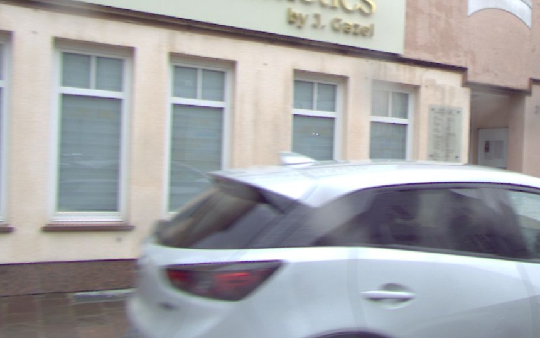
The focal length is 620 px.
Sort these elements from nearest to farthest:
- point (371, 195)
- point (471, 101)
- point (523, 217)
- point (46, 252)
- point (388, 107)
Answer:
point (371, 195) < point (523, 217) < point (46, 252) < point (388, 107) < point (471, 101)

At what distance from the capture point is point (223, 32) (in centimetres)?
745

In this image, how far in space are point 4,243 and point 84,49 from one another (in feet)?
6.85

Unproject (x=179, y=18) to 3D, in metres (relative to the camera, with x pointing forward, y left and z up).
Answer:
(7.22, 0.96, 1.60)

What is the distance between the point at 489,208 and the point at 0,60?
5.54m

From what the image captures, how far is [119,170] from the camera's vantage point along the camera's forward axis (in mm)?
7257

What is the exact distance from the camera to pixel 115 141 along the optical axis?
7224mm

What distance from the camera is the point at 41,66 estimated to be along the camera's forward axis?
6.82 m

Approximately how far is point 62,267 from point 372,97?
426 centimetres

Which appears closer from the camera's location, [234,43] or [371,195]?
[371,195]

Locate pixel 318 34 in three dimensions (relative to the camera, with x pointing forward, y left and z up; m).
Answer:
(7.87, -0.63, 1.63)

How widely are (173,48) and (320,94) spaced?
193 centimetres

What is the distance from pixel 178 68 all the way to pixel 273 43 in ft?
3.78

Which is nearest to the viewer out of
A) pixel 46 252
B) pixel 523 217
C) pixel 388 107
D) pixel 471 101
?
pixel 523 217

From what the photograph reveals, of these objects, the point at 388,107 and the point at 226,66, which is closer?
the point at 226,66

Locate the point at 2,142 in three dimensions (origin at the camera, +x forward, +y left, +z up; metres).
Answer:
(6.88, 2.61, 0.25)

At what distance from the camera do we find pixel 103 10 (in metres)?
7.03

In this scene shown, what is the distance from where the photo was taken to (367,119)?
27.4 feet

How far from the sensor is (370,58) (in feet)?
26.8

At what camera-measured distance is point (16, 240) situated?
6.80 metres

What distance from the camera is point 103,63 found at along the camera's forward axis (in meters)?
7.27

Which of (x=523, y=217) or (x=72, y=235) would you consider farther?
(x=72, y=235)

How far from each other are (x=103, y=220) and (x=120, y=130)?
3.15 feet
